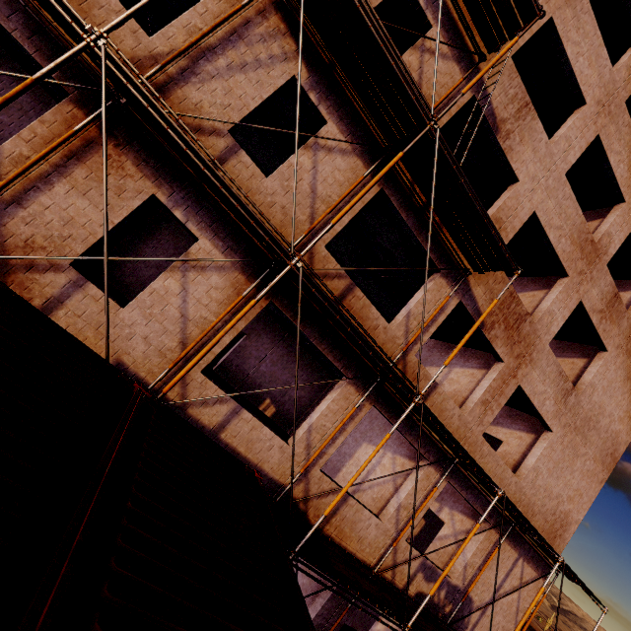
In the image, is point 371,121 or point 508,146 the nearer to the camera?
point 371,121

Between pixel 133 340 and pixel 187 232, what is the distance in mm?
8516

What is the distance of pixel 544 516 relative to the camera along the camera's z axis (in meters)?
11.9

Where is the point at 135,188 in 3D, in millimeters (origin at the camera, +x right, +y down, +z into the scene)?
(-3437, -2420, 6027)

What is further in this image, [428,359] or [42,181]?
[428,359]

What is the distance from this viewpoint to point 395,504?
927 cm

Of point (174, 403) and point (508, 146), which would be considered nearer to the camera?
point (174, 403)

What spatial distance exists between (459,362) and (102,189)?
12.1 metres

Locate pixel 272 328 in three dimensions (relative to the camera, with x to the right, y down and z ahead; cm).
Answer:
(-211, 66, 1553)

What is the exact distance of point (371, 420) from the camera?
13.1m

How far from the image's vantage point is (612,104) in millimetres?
10859

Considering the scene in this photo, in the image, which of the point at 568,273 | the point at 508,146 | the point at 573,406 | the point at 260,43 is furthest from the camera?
the point at 573,406

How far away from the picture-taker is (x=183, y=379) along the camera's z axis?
6699 millimetres

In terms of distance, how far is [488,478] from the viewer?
795 cm

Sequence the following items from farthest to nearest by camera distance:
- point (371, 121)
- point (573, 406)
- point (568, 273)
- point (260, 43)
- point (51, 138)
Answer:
1. point (573, 406)
2. point (568, 273)
3. point (371, 121)
4. point (260, 43)
5. point (51, 138)

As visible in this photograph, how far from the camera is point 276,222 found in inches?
278

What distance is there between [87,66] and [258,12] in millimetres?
3530

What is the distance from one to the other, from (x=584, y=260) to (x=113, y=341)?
1455 centimetres

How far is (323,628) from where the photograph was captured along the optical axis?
869cm

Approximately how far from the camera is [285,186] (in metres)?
7.06

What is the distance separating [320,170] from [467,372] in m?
8.75

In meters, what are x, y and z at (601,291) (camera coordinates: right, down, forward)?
(10.65, -0.90, 11.73)

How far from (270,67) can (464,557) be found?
15237 millimetres
